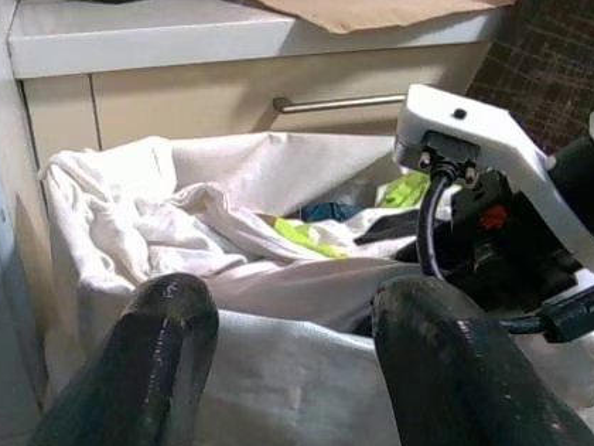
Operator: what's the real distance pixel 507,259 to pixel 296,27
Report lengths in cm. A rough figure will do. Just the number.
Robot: 38
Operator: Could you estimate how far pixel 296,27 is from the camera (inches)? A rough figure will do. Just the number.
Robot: 22
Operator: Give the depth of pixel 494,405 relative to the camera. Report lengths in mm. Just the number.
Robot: 64
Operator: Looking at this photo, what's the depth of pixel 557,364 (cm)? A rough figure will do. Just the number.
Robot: 27
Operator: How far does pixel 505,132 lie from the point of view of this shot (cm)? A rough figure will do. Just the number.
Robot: 25
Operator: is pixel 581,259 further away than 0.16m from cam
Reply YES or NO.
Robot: YES
